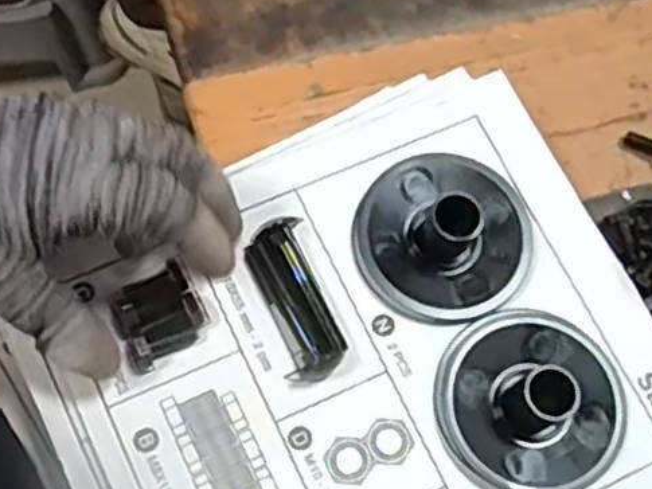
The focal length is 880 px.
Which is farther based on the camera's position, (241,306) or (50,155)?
(241,306)

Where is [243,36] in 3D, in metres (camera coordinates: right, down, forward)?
(-0.042, -0.104, 0.448)

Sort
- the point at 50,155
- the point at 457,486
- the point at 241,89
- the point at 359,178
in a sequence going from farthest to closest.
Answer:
the point at 241,89, the point at 359,178, the point at 457,486, the point at 50,155

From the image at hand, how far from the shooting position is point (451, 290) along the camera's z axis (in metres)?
0.36

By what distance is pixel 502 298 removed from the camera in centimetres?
35.7

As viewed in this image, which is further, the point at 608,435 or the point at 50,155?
the point at 608,435

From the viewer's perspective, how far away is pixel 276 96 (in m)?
0.44

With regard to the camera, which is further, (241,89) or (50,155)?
(241,89)

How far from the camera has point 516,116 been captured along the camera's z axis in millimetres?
397

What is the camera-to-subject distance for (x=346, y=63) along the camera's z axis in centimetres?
44.8

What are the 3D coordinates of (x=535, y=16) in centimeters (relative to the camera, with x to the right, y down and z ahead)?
(11.0, -11.9, 47.4)

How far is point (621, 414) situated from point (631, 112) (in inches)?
6.96

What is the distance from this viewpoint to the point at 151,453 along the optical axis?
0.32 metres

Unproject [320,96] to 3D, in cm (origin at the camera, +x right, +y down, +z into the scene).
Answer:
(-0.3, -7.3, 43.9)

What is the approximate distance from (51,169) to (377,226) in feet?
0.45

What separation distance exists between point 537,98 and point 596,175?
49 mm

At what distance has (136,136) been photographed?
0.30 meters

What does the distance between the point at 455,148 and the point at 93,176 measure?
16.3 centimetres

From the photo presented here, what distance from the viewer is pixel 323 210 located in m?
0.37

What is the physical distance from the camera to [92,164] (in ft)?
0.94

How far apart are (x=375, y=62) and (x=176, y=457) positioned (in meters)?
0.23

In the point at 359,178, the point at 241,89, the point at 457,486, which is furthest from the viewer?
the point at 241,89

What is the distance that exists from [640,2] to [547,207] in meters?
0.17
